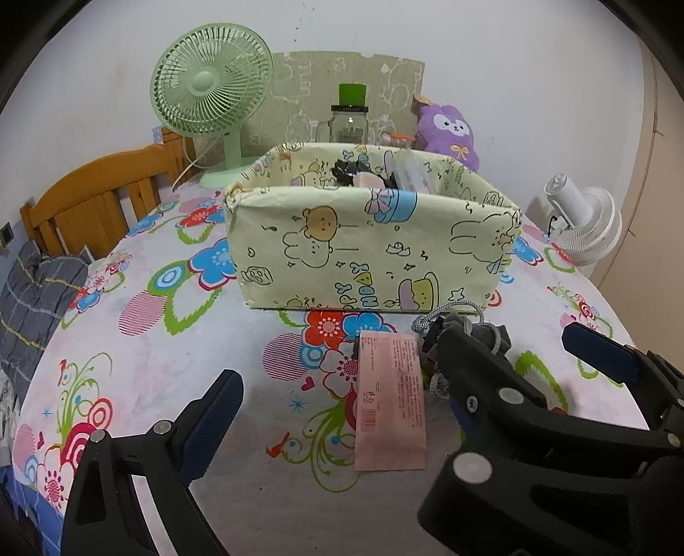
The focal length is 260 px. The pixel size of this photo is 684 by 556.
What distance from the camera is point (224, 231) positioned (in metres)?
0.29

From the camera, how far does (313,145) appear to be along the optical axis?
0.788 feet

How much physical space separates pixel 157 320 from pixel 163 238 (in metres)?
0.16

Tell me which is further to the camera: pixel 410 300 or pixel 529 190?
pixel 529 190

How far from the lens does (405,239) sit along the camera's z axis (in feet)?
0.50

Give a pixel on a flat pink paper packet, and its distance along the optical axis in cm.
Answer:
(391,402), 14.0 cm

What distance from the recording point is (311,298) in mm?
187

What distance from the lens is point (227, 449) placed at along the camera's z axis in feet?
0.40

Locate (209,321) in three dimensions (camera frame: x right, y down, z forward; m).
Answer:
(-0.108, 0.018, 0.190)

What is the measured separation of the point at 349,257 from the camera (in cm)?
16.2

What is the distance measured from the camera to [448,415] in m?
0.14

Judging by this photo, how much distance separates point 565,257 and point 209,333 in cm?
48.0

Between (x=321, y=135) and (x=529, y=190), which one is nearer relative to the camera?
(x=321, y=135)

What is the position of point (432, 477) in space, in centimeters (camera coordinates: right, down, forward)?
(4.8, 9.7, 11.4)

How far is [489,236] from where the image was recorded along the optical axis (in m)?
0.15

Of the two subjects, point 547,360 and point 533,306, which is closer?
point 547,360

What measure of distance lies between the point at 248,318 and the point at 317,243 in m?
0.09

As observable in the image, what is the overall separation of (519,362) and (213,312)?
0.817ft
